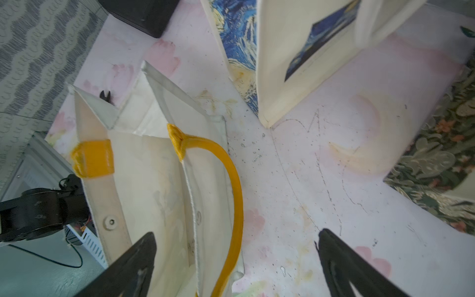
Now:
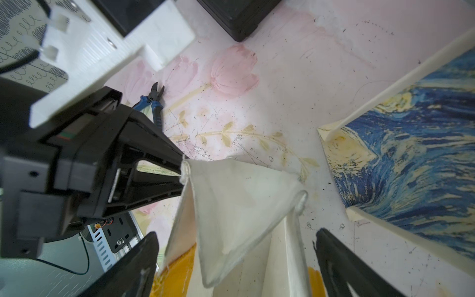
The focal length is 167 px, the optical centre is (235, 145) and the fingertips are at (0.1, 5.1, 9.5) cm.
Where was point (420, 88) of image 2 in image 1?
[213, 3]
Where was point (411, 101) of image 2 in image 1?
[220, 13]
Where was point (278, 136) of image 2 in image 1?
[204, 93]
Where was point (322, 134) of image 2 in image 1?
[232, 78]
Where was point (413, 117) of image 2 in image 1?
[229, 23]
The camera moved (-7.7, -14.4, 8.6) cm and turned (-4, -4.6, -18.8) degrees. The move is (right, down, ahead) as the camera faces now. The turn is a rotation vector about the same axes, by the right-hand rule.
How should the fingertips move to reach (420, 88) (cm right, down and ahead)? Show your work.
Match in image 1: (213, 3)
Lens distortion: small
With the camera's turn undone = (213, 3) rotated by (4, 4.6, 18.8) degrees = (277, -16)
Disparity in x = 277 − 420 = -143 px
Pixels from centre = 277 − 235 = 42 px
Depth = (focal length × move right − pixels from centre × move ahead) / disparity = (167 × (-7.7) − 42 × 8.6) / (-143) = (-1285.9 − 361.2) / (-143) = -1647.1 / (-143) = 11.5 cm
Right of the camera ≈ 12.8 cm
Down from the camera ≈ -3.6 cm
Offset = (right, down, depth) − fingertips = (12.8, -3.6, 11.5) − (0.1, 5.1, 9.5) = (12.7, -8.7, 2.0) cm
Between the fingers? no
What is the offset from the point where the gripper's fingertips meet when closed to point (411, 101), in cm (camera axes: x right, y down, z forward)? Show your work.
Match in image 1: (220, 13)
Lens distortion: small
With the camera's turn undone = (220, 13) rotated by (4, 4.6, 18.8) degrees = (281, -3)
Disparity in x = 281 − 411 = -130 px
Pixels from centre = 281 − 235 = 46 px
Depth = (focal length × move right − pixels from centre × move ahead) / disparity = (167 × (-7.7) − 46 × 8.6) / (-130) = (-1285.9 − 395.6) / (-130) = -1681.5 / (-130) = 12.9 cm
Right of the camera ≈ 13.7 cm
Down from the camera ≈ -3.2 cm
Offset = (right, down, depth) − fingertips = (13.7, -3.2, 12.9) − (0.1, 5.1, 9.5) = (13.6, -8.3, 3.4) cm
Between the fingers? no
